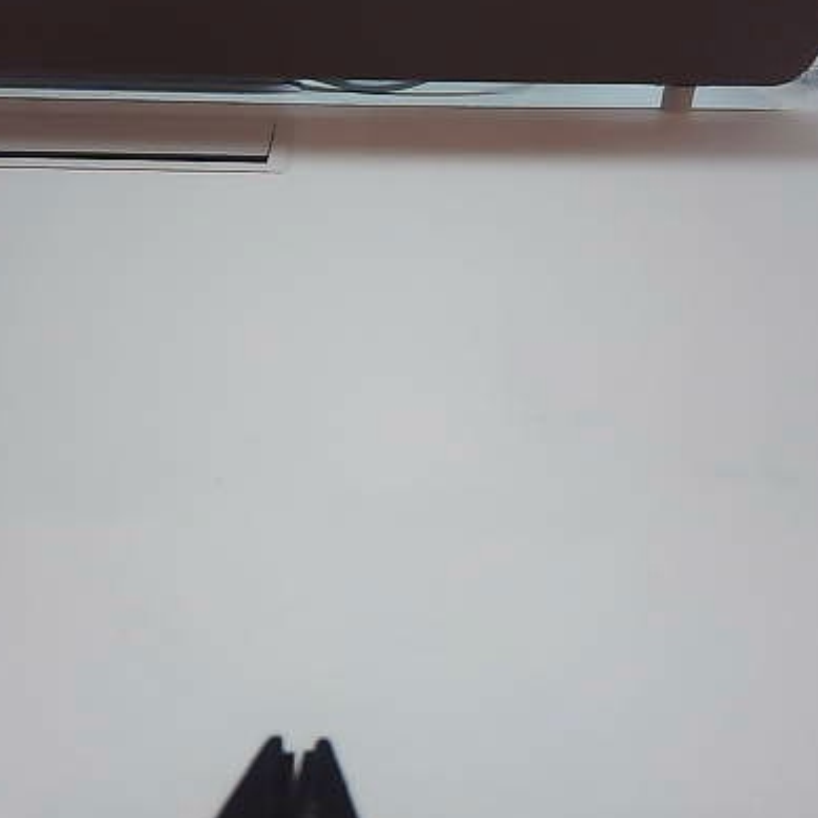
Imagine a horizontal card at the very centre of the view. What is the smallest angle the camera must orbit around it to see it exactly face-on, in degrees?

around 56°

